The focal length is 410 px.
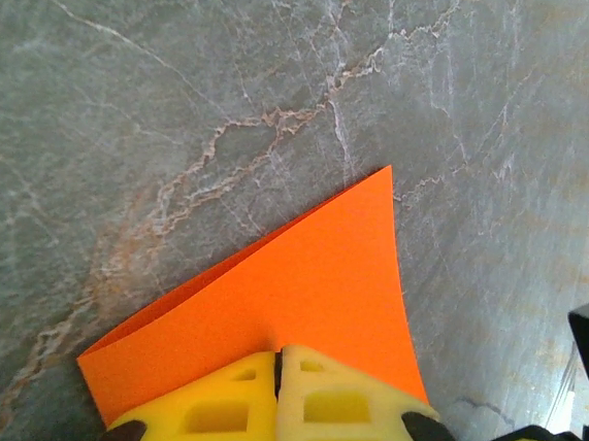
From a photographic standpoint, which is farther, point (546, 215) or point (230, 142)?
point (546, 215)

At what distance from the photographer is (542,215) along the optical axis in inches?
11.79

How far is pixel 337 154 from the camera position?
0.10m

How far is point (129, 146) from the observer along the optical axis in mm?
63

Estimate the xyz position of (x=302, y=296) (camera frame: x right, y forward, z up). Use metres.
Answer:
(0.002, 0.100, -0.019)

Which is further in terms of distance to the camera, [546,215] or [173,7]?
[546,215]

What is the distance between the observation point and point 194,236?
7.5 cm

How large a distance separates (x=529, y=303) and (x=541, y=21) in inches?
7.78

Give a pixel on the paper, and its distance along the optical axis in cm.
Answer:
(306, 280), 10.0 cm

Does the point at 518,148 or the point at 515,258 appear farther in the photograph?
the point at 515,258

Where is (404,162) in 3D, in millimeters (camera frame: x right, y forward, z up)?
(35, 131, 19)

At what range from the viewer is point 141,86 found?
0.208 feet

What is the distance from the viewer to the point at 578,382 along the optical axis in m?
0.64

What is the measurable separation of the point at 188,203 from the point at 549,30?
26.4 cm

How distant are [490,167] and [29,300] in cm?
19.5

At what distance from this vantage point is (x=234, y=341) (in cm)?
8.5

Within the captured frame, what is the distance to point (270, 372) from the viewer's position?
0.257 ft

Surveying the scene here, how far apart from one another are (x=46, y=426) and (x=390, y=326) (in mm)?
104
